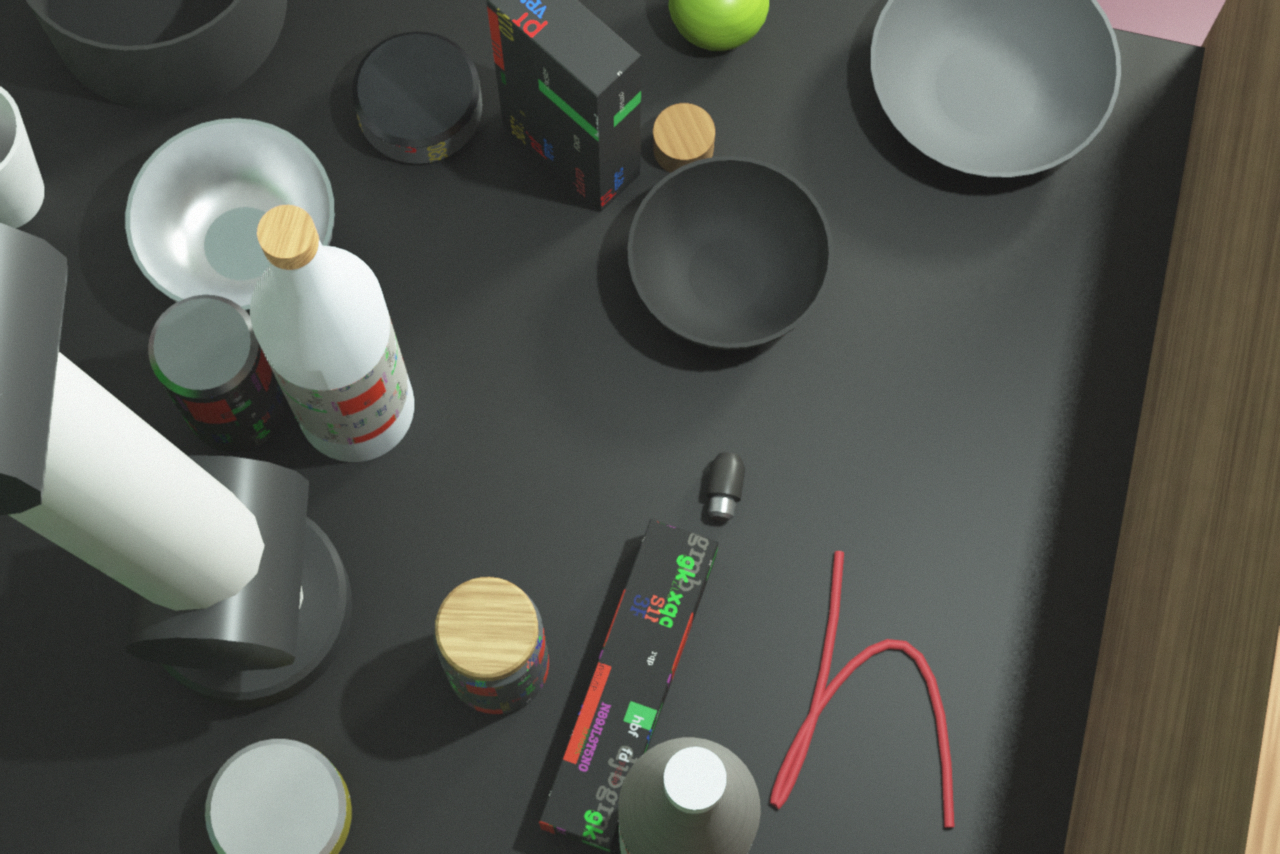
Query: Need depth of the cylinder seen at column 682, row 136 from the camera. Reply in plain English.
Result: Its depth is about 5 feet.
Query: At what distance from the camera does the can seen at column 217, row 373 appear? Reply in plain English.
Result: Looks like 4 feet.
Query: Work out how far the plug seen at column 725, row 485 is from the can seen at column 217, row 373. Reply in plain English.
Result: Estimated: 1 foot.
